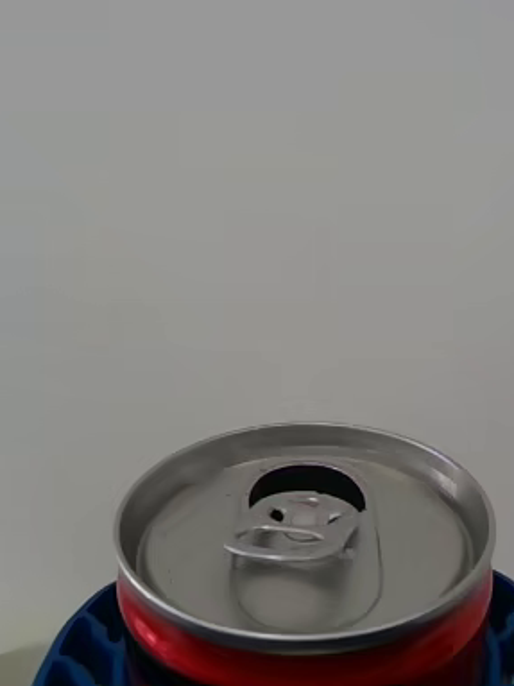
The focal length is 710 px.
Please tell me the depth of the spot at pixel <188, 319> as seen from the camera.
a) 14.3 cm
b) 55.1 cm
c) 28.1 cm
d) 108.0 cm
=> c
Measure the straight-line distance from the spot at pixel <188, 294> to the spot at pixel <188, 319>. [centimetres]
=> 1.0 cm
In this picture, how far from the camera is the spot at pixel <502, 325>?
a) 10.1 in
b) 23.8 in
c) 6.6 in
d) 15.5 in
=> a
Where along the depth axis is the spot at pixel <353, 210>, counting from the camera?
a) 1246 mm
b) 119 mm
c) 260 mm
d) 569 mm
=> c
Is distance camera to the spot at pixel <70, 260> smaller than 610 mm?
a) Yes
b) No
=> a
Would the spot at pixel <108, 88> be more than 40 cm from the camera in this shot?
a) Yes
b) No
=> b
